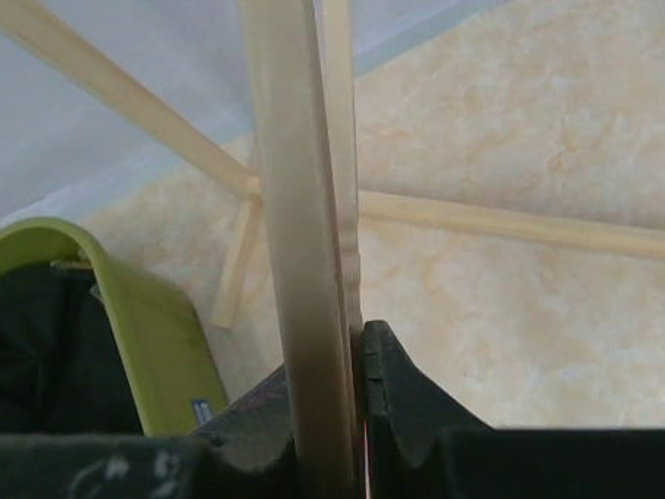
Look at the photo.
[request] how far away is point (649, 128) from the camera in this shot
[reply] 48.4 cm.
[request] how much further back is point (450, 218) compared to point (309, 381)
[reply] 42.7 cm.
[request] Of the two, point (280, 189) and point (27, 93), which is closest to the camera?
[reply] Point (280, 189).
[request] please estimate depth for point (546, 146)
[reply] 51.0 cm.
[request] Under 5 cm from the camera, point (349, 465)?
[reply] No.
